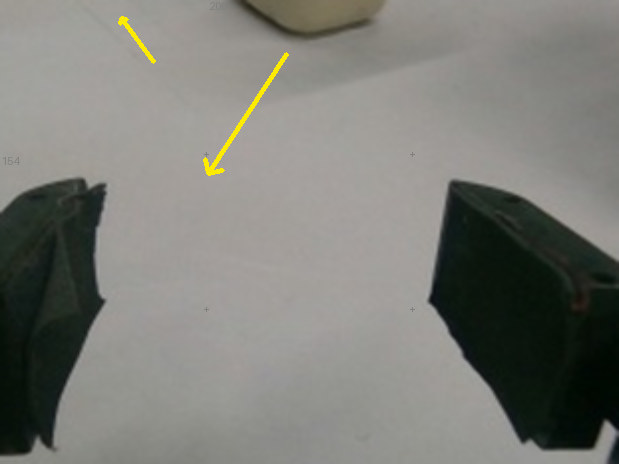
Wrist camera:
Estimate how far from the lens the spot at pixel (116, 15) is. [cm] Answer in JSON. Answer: {"value_cm": 34.0}
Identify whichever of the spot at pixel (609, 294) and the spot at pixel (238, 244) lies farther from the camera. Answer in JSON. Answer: {"value": "spot at pixel (238, 244)"}
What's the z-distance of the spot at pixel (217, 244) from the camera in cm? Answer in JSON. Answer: {"value_cm": 21.9}
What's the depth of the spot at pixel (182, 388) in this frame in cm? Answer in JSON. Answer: {"value_cm": 17.2}
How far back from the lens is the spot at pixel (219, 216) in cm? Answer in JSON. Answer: {"value_cm": 23.0}
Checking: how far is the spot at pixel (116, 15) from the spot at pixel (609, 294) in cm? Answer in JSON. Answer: {"value_cm": 33.3}
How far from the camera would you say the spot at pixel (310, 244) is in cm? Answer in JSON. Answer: {"value_cm": 22.9}
